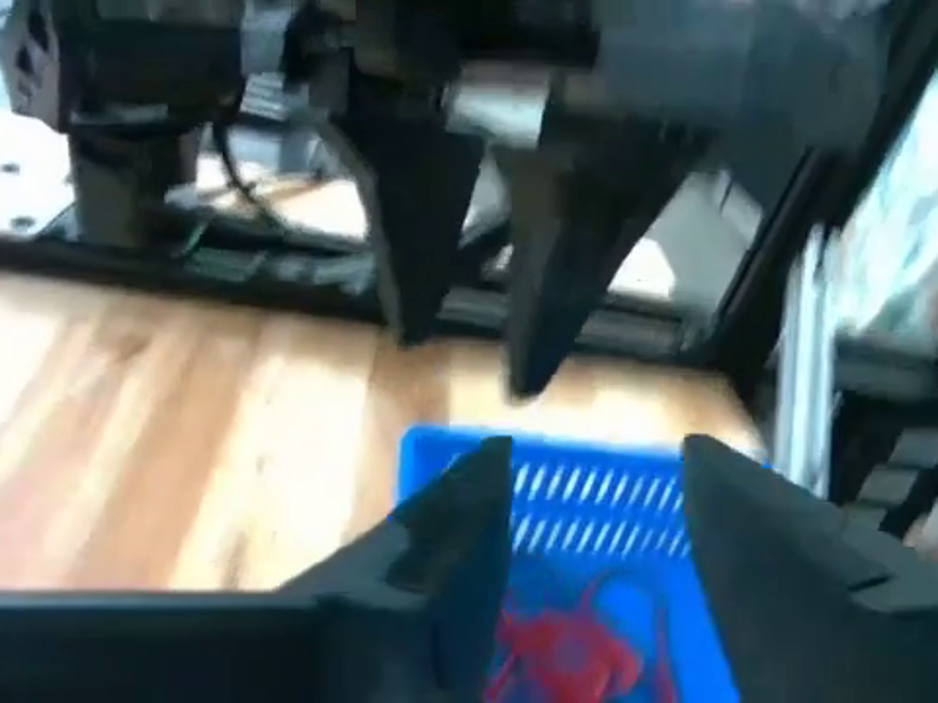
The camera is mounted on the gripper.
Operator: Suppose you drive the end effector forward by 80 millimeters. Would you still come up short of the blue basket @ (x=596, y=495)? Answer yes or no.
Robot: yes
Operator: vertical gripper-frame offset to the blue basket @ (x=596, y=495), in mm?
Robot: 89 millimeters down
